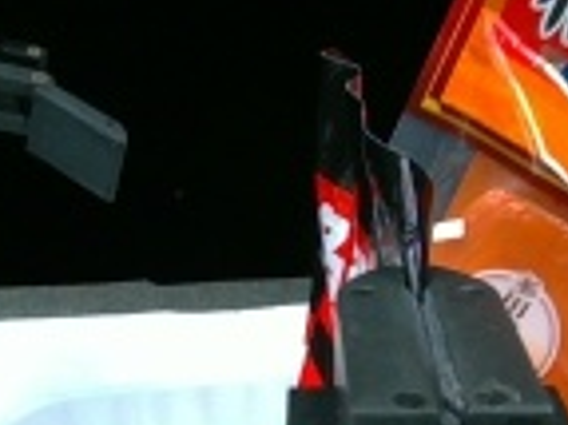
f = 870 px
1. How much more distant than the surface at (498, 148) is the surface at (152, 156)? In centimeters, please. Leave out the unit.
95.5
2. What is the depth value of the surface at (156, 319)? In centimeters, please. Leave out the unit.
45.6
3. distance camera the surface at (419, 232)
In centimeters, please. Leave out the unit.
12.6
4. closest to cam between the surface at (391, 351) and the surface at (85, 208)?
surface at (391, 351)
5. Distance from the surface at (419, 232) to the surface at (156, 319)? In centimeters, please. Leave out the unit.
34.5
6. quick q: the surface at (466, 363) under 6 cm from the cam? (Y/N)
N.
7. distance from the surface at (85, 208) to the surface at (466, 363)? In centimeters, please. Leave out the unit.
117.7
